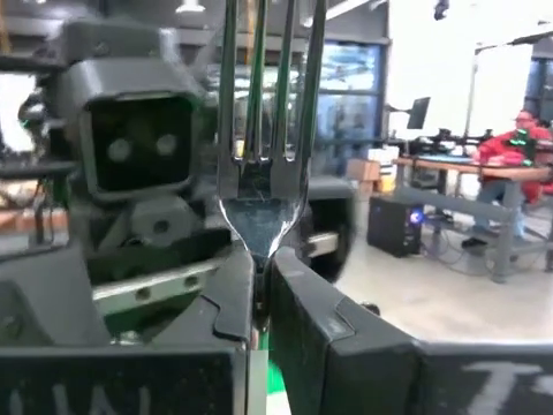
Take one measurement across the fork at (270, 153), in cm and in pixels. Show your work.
Real size ~ 2.7 cm
Opposite edges: (218, 150), (309, 156)
Apparent size = sqrt((309 - 218)**2 + (156 - 150)**2) = 91 px
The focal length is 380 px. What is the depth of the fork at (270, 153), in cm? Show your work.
Distance from the camera = focal length * real size / apparent size = 380 * 2.7 / 91 = 11.3 cm
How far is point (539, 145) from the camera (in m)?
2.58
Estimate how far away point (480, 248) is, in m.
3.09
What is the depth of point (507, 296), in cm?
241.1
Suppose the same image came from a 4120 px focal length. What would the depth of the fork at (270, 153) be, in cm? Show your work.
Distance from the camera = focal length * real size / apparent size = 4120 * 2.7 / 91 = 122.2 cm
